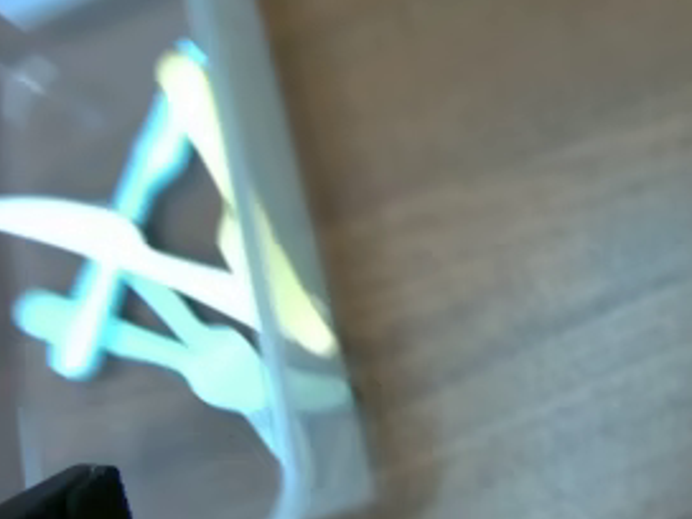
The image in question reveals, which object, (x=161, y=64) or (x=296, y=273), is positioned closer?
(x=296, y=273)

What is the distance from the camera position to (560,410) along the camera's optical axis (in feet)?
1.094

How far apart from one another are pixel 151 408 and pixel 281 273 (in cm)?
12.7

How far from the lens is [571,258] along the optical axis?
13.67 inches

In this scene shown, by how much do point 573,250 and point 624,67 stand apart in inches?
3.53

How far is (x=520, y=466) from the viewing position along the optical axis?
13.19 inches

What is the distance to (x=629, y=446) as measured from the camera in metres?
0.319

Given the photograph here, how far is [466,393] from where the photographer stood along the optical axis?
0.351 metres

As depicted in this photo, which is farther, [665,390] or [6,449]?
[6,449]

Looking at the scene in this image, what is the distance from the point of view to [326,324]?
0.367m

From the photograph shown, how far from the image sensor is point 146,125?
0.456m

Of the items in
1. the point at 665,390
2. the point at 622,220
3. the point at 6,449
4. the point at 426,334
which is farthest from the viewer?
the point at 6,449

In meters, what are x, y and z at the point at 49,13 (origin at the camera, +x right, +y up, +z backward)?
(-0.158, 0.135, -0.479)

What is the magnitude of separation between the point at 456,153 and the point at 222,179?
111mm

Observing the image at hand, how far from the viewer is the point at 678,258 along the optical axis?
0.329 m

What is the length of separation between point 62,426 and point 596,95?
0.296 m

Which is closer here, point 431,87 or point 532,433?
point 532,433

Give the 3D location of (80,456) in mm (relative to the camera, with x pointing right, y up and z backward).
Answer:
(-120, -91, -419)

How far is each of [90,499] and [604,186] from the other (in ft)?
0.966

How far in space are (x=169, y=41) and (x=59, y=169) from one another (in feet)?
0.290

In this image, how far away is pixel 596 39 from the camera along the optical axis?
0.367 meters

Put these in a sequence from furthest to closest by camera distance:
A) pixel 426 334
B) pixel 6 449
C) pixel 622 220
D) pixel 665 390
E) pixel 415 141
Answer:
pixel 6 449, pixel 415 141, pixel 426 334, pixel 622 220, pixel 665 390

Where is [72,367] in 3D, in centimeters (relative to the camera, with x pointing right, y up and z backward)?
(-12.2, -4.9, -41.3)
